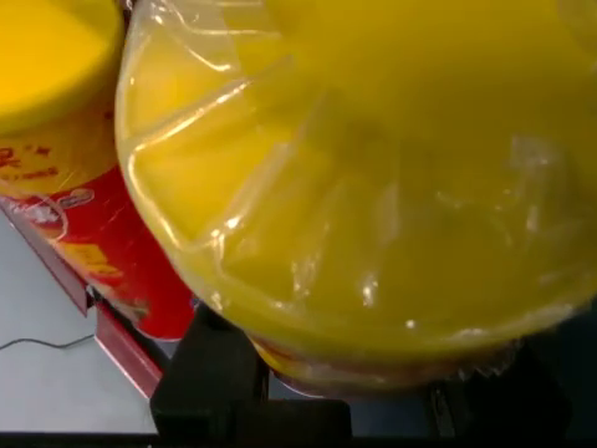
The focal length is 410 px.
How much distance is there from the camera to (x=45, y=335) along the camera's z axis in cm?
118.4

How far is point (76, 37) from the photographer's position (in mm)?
102

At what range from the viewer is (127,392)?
1110 mm

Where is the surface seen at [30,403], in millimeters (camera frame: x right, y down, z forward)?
(-735, 493, 1113)

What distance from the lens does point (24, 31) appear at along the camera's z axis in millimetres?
103

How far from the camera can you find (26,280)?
49.66 inches

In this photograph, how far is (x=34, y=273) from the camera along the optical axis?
127.1 cm

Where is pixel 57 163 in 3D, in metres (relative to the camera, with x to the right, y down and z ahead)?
(-0.065, -0.016, 0.110)

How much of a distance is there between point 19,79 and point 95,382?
123.7 cm

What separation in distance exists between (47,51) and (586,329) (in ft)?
1.129

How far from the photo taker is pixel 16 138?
10.0cm

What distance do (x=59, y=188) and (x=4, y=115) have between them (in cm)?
2.9

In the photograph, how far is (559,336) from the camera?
0.929 feet

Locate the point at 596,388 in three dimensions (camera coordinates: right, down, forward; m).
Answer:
(0.197, 0.109, 0.266)

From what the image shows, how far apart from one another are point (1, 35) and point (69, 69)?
0.024 metres

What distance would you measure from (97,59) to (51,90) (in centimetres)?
1.3

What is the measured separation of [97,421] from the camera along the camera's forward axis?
3.550 feet
